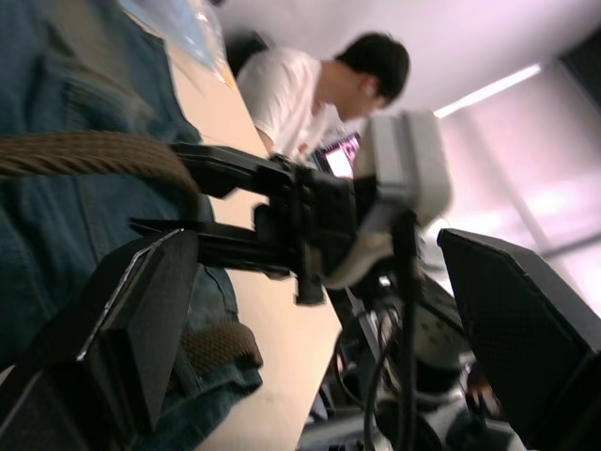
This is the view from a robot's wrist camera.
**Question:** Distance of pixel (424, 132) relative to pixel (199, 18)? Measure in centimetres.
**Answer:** 49.1 centimetres

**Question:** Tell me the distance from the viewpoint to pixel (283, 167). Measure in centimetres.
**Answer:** 18.9 centimetres

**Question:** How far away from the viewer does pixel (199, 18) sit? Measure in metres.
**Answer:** 0.516 metres

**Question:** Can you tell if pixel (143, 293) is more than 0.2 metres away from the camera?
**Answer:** no

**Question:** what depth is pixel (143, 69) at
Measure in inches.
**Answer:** 15.3 inches

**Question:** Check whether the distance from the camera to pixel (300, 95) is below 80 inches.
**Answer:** yes

